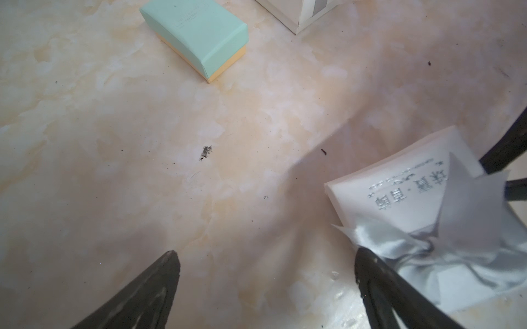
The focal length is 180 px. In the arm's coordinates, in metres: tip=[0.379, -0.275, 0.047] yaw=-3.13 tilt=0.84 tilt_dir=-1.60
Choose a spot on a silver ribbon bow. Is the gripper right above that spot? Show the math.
Silver ribbon bow: at (445, 256)
Where the gripper would land: (264, 253)
Gap right in the picture: about 0.082 m
Gap up in the picture: about 0.002 m
Picture right, in the arm's axes = (cos(yaw), sin(yaw)) = (cos(-3.13), sin(-3.13)) = (-1.000, -0.012)
Picture up, in the arm's axes = (-sin(yaw), cos(yaw)) = (0.012, -1.000)
Move = gap right * picture right + gap up * picture up = 0.082 * (-1.000, -0.012) + 0.002 * (0.012, -1.000) = (-0.082, -0.003) m
Goal = tip + move = (0.379, -0.275) + (-0.082, -0.003) = (0.297, -0.278) m
Length of the move = sqrt((-0.082)^2 + (-0.003)^2) = 0.082 m
Lined up (within 0.02 m)? 0.082 >= 0.02, so no
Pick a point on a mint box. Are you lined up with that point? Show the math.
Mint box: at (196, 34)
Where the gripper would land: (264, 253)
Gap right in the picture: about -0.054 m
Gap up in the picture: about 0.154 m
Picture right, in the arm's axes = (cos(yaw), sin(yaw)) = (cos(-3.13), sin(-3.13)) = (-1.000, -0.012)
Picture up, in the arm's axes = (-sin(yaw), cos(yaw)) = (0.012, -1.000)
Move = gap right * picture right + gap up * picture up = -0.054 * (-1.000, -0.012) + 0.154 * (0.012, -1.000) = (0.056, -0.153) m
Goal = tip + move = (0.379, -0.275) + (0.056, -0.153) = (0.435, -0.428) m
Length of the move = sqrt(0.056^2 + (-0.153)^2) = 0.163 m
Lined up (within 0.02 m)? 0.163 >= 0.02, so no
